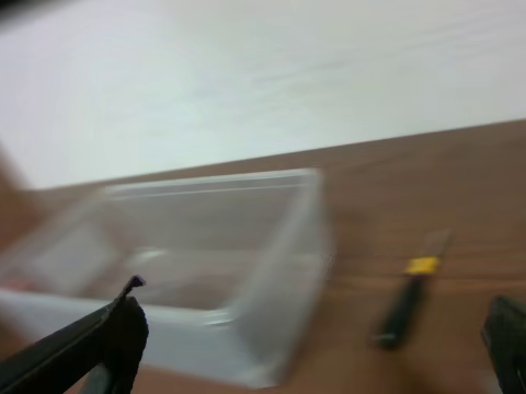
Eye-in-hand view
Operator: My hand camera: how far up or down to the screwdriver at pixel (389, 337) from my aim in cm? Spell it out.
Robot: down: fourteen centimetres
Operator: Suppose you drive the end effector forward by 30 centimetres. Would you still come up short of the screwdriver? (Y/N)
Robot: N
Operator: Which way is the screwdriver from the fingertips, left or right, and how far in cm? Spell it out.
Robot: right: six centimetres
